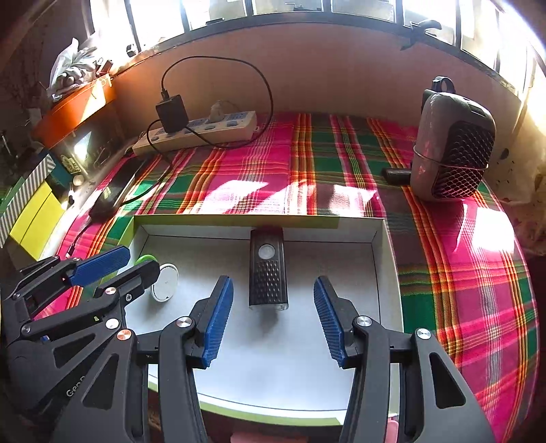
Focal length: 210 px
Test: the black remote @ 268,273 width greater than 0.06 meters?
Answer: No
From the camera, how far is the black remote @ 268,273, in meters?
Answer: 0.149
